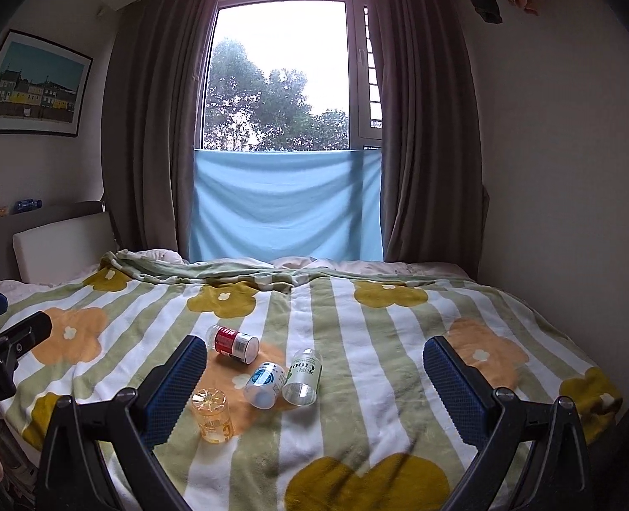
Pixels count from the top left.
**Question:** In this picture, how far from the camera is the spot at (418, 437) in metres? Round it.
**Answer:** Around 0.32 meters

**Question:** In this picture, how far from the camera is the spot at (434, 99) in metres? Round it.
**Answer:** Around 1.05 meters

**Question:** In this picture, how far from the camera is the spot at (442, 101) in metres? Round it.
**Answer:** Around 1.07 meters

**Question:** In this picture, how far from the camera is the spot at (378, 68) in metres? Round it.
**Answer:** Around 1.09 meters

**Question:** In this picture, how far from the camera is the spot at (364, 70) in metres? Round it.
**Answer:** Around 1.20 meters

